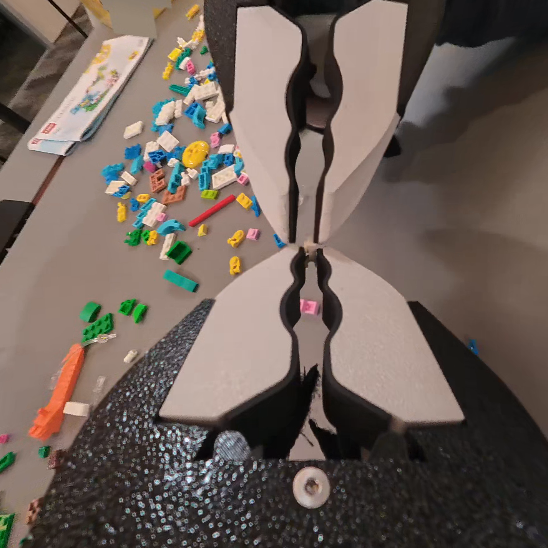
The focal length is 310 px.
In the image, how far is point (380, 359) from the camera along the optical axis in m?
0.07

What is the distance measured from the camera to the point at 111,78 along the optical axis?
47.8 cm

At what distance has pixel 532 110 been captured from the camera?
17.3cm

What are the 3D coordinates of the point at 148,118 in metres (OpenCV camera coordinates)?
(-0.146, -0.187, 0.392)

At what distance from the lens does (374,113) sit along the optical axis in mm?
110

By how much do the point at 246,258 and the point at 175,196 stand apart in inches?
4.43

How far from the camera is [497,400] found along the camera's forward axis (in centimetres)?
6.2

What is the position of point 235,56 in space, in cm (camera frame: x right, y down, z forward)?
(-1.4, -8.5, 12.2)

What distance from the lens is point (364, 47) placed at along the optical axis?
0.11m

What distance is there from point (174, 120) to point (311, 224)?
0.24 m

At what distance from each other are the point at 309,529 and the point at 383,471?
0.57 inches

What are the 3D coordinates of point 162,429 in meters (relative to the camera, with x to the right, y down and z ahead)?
(-0.021, 0.031, 0.064)

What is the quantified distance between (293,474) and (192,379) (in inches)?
1.28

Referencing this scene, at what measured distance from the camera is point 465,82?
0.20 meters

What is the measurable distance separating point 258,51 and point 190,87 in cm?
28.8

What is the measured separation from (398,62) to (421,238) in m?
0.10

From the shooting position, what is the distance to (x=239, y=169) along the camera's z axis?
0.886 ft

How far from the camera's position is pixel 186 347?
0.08 metres
